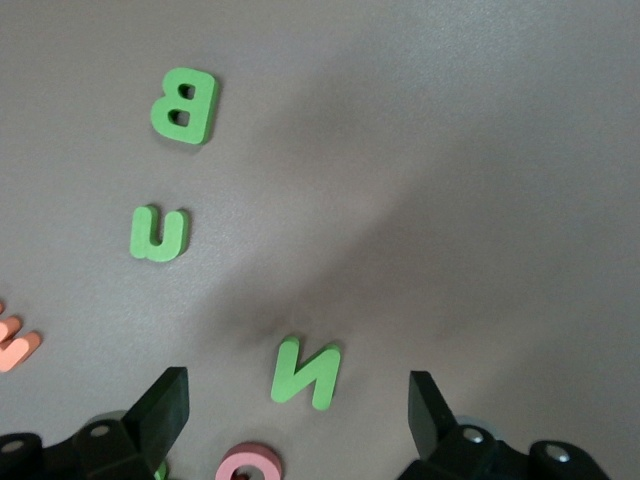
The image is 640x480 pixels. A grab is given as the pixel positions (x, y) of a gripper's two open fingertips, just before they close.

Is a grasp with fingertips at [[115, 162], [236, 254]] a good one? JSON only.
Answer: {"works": false, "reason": "slips"}

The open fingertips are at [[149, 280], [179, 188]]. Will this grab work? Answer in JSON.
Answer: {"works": true}

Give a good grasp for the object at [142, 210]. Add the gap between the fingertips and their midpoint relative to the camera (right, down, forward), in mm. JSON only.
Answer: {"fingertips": [[112, 227], [211, 237]], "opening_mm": 46, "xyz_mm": [-75, -5, 181]}

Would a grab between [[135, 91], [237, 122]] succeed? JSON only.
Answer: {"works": true}

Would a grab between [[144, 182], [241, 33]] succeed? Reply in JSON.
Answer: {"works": true}

